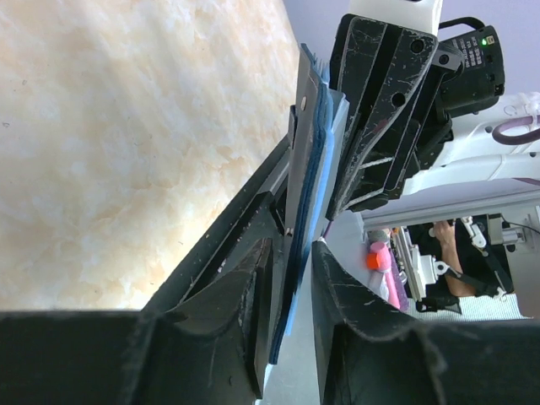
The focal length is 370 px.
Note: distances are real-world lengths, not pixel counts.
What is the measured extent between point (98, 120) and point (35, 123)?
43 millimetres

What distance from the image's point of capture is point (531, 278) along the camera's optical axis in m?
0.95

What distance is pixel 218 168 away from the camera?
1.185ft

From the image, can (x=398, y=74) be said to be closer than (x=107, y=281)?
Yes

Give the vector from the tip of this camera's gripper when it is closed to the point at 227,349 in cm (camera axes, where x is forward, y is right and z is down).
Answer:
(-8.4, -1.5, 0.7)

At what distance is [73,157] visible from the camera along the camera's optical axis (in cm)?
22.2

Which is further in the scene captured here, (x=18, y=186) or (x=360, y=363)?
(x=18, y=186)

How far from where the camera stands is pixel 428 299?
146.3 cm

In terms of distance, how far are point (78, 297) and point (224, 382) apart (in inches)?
7.03

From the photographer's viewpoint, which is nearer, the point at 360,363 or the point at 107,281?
the point at 360,363

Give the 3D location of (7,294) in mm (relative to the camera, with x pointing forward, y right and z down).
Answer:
(178, -125, 44)

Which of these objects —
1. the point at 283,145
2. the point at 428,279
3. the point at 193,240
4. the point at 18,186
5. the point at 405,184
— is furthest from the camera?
the point at 428,279

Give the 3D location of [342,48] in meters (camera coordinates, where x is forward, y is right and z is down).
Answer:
(0.223, 0.045, -0.095)

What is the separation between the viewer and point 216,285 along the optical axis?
0.314ft

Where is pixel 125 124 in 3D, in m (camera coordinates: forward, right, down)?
(0.263, -0.102, -0.055)

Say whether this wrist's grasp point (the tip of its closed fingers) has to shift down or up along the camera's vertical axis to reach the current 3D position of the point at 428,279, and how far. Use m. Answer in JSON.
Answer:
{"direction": "down", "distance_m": 0.292}

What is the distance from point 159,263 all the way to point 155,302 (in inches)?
1.08

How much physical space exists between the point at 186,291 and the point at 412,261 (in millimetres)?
1263

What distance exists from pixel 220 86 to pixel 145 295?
0.24 metres

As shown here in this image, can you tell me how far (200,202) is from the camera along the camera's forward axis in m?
0.33

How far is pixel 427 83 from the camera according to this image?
0.24m

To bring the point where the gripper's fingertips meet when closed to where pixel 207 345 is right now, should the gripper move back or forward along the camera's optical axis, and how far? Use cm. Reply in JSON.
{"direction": "back", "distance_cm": 9.9}

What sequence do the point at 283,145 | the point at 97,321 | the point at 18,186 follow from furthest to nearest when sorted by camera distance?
the point at 283,145 → the point at 18,186 → the point at 97,321

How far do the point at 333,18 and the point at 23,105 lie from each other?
23.46 inches

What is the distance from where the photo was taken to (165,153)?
29.7 cm

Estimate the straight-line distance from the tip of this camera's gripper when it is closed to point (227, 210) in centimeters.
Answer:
22.2

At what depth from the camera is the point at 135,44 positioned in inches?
11.32
